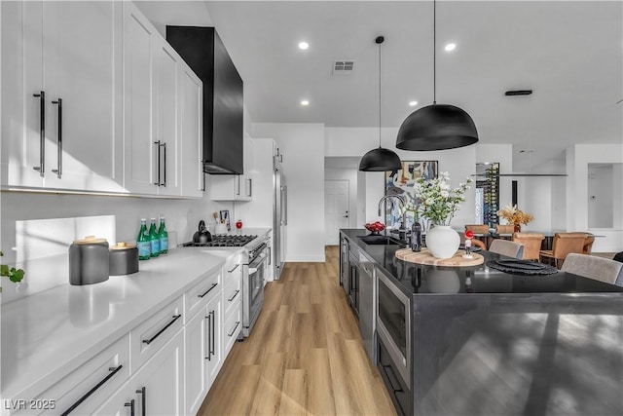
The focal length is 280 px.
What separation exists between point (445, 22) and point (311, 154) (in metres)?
3.78

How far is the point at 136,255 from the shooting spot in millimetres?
1637

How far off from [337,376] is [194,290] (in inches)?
52.3

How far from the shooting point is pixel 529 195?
10.2m

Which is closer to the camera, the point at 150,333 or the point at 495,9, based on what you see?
the point at 150,333

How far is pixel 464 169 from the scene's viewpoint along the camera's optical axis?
22.8 feet

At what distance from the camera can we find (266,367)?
2271 mm

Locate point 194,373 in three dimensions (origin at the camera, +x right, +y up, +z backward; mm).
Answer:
(-646, -911, -1561)

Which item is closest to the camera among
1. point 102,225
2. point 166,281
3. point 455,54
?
point 166,281

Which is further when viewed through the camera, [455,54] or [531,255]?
[531,255]

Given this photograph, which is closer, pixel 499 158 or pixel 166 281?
pixel 166 281

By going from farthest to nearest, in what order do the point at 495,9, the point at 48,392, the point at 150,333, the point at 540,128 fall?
the point at 540,128
the point at 495,9
the point at 150,333
the point at 48,392

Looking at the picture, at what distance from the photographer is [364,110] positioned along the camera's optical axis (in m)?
5.61

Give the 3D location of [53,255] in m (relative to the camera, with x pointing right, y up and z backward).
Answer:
(-1.23, -0.23, -1.35)

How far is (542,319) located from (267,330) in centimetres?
235

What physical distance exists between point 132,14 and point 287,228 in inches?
204

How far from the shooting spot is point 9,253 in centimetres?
115

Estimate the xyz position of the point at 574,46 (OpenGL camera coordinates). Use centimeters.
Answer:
(323, 198, -348)

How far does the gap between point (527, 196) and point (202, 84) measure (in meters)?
11.6

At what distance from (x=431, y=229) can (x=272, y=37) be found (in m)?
2.79

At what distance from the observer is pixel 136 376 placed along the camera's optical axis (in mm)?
1028

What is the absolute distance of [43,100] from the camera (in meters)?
0.98

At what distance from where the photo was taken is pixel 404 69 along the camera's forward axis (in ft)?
13.1
